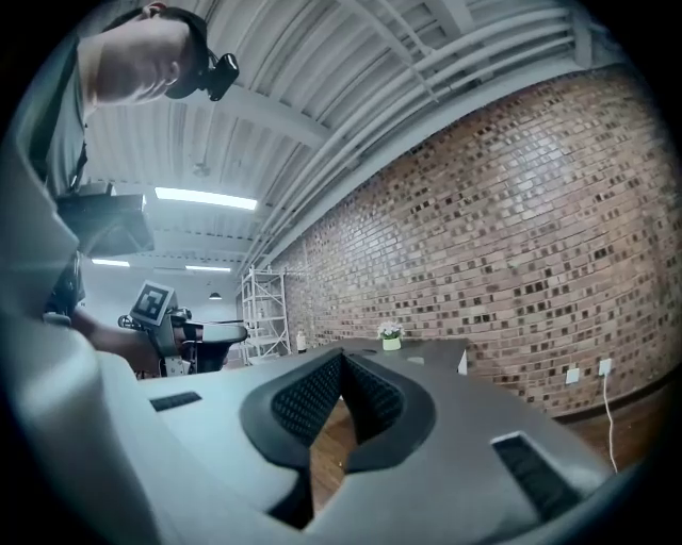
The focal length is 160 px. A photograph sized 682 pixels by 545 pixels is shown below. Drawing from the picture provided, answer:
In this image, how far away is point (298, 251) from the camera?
2.656 metres

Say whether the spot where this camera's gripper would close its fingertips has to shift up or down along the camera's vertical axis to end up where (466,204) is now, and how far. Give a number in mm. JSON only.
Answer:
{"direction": "up", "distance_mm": 501}

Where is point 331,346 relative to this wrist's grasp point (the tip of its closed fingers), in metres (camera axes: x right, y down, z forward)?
(-0.079, 0.664, 1.283)

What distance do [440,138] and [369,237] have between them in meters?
1.123

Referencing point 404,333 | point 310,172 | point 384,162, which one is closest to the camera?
point 404,333

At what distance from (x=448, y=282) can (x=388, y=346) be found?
61.8 cm

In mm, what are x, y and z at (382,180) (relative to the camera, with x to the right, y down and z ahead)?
(409, -888, 1469)

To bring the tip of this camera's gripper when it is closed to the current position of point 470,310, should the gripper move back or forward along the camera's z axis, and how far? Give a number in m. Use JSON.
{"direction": "forward", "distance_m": 0.773}

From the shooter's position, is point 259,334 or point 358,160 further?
point 259,334

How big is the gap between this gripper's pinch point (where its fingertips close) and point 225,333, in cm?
22.4

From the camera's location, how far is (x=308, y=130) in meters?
1.238

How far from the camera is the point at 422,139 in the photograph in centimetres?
113.0

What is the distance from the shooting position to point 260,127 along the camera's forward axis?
1298 millimetres

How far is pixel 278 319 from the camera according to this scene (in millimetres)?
3121

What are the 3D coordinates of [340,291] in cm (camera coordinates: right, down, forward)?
(-0.9, 26.0, 183.8)

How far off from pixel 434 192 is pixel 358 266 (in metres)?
0.977

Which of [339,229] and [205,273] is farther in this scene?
[205,273]

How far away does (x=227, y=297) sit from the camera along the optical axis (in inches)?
174.69

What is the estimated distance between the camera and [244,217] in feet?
8.187

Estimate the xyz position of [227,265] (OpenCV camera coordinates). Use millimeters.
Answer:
(-3643, -98, 4525)

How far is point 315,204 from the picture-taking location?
233.3 cm

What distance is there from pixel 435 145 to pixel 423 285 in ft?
3.943

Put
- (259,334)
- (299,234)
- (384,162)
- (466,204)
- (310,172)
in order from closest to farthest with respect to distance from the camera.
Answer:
(466,204) → (384,162) → (310,172) → (299,234) → (259,334)

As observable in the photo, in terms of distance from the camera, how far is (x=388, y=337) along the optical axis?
3.499 ft

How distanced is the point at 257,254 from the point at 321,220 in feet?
7.645

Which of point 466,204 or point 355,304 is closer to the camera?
point 466,204

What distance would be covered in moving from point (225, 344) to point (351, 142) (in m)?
1.697
